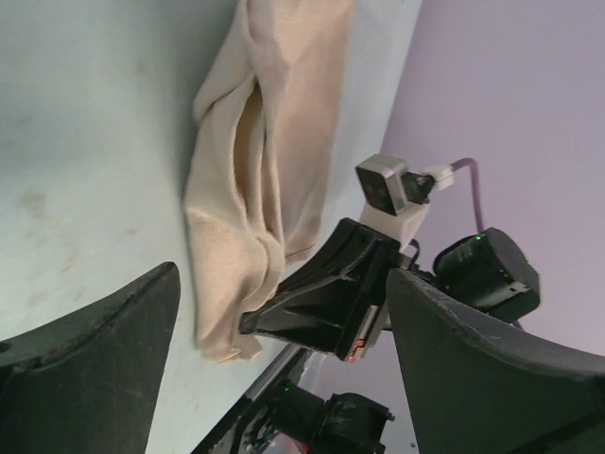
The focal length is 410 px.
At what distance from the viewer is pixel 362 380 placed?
0.858m

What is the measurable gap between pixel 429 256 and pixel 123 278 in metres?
0.631

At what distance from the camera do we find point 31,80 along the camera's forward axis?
12.9cm

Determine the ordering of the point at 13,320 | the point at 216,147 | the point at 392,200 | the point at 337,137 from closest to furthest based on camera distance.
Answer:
1. the point at 13,320
2. the point at 216,147
3. the point at 392,200
4. the point at 337,137

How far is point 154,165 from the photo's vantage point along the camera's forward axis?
0.646ft

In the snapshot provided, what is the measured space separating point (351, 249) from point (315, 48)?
153 millimetres

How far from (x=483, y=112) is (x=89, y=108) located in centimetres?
64.3

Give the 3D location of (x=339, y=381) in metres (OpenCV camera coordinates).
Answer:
(0.079, 0.334, 0.877)

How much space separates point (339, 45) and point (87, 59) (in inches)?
8.67

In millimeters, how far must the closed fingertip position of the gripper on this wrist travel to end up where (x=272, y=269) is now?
141

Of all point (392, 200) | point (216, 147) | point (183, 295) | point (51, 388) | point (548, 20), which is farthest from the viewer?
point (548, 20)

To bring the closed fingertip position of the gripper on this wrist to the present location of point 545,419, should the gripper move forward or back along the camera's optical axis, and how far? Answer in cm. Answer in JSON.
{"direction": "back", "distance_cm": 8.8}

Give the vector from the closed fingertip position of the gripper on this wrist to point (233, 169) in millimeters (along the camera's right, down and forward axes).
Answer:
(-29, -48, 63)

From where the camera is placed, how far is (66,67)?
0.139 meters

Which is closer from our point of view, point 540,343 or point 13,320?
point 540,343

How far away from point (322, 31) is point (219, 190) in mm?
159

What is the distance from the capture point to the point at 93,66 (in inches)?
5.83

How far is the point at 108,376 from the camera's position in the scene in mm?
89

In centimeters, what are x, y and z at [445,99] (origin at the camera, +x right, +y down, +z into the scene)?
(23.4, -20.9, 67.5)

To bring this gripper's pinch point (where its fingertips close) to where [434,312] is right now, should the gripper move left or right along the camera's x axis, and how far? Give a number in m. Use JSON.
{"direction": "right", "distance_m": 0.041}

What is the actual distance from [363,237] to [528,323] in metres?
0.540

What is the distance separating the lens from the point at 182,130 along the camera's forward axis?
0.681ft

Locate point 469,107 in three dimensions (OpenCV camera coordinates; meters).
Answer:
(0.269, -0.193, 0.665)

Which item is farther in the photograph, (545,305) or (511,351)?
(545,305)

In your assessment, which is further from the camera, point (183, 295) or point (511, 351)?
point (183, 295)

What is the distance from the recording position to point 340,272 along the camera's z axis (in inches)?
11.98

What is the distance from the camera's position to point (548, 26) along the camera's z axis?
602 mm
